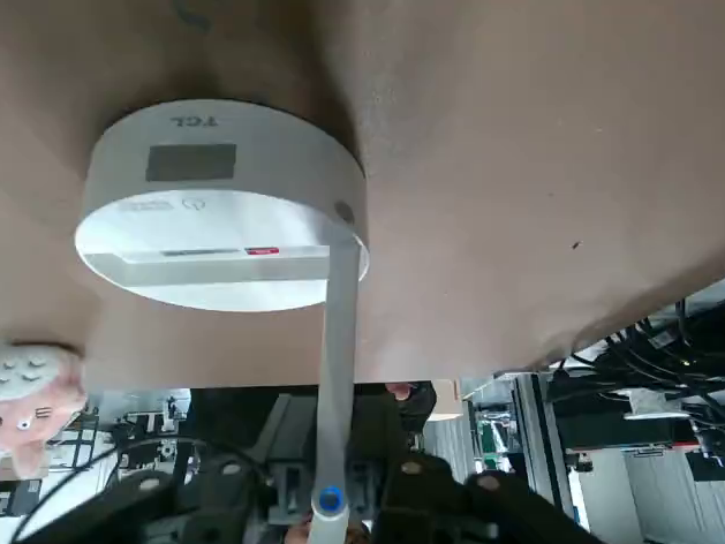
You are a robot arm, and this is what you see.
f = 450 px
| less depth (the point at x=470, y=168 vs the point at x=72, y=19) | point at x=72, y=19 |
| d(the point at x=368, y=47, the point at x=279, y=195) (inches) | 2.1 |
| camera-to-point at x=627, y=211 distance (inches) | 9.2 |
